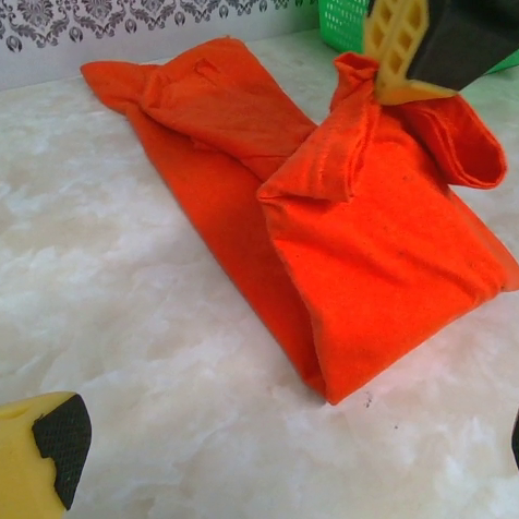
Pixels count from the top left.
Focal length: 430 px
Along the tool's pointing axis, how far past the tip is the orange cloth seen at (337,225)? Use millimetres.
137
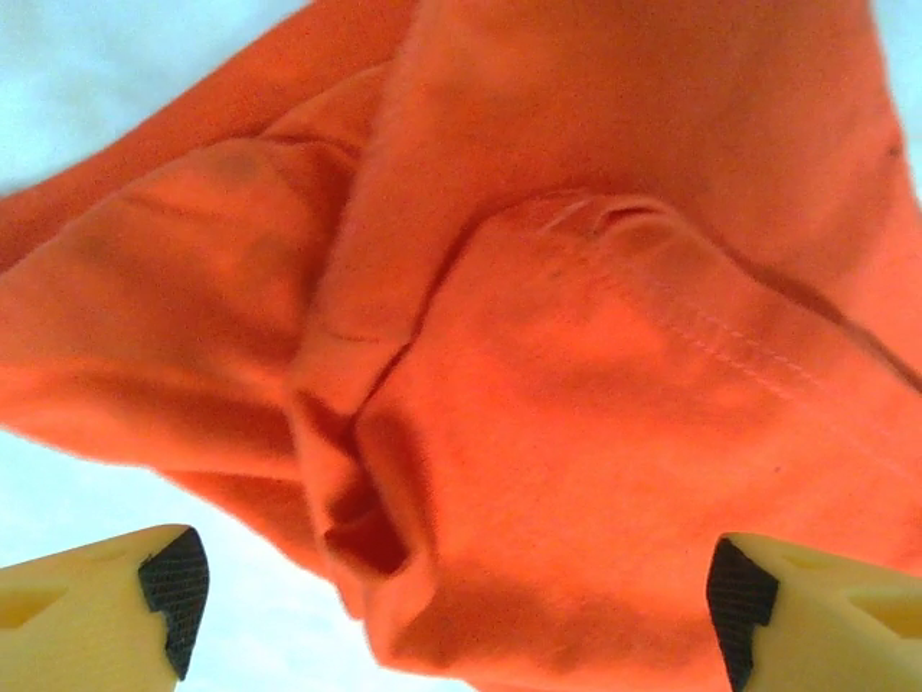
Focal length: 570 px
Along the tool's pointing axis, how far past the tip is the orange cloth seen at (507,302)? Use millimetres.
48
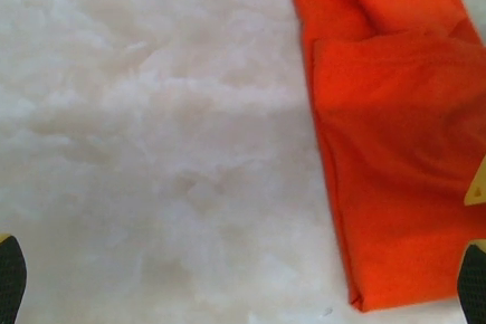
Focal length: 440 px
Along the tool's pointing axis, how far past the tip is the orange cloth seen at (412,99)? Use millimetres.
225
